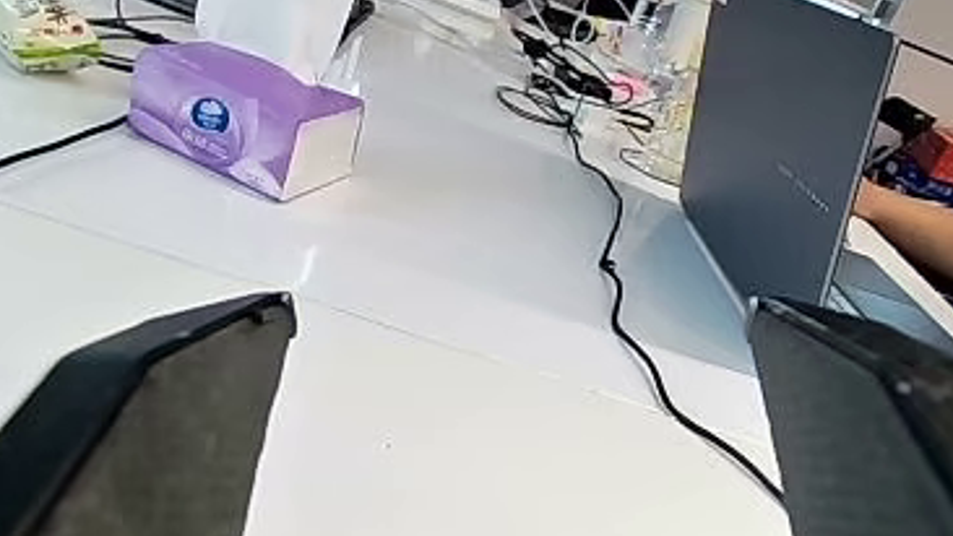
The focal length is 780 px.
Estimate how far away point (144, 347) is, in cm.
7.1
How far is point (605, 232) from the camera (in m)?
0.699
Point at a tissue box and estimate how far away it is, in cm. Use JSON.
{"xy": [212, 102], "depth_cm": 50.6}
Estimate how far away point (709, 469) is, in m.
0.436
